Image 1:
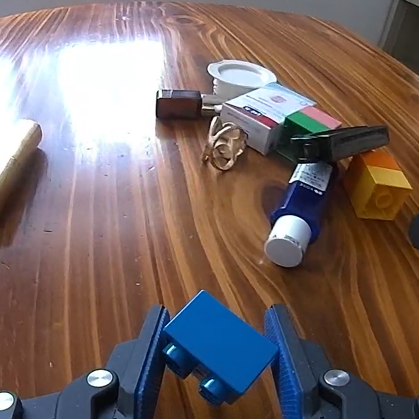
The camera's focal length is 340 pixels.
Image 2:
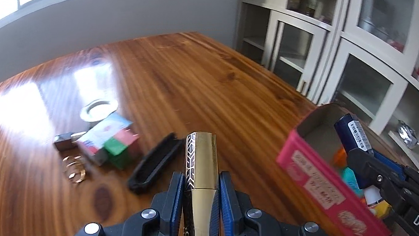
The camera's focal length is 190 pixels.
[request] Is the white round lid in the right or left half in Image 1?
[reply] right
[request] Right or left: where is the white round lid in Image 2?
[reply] left
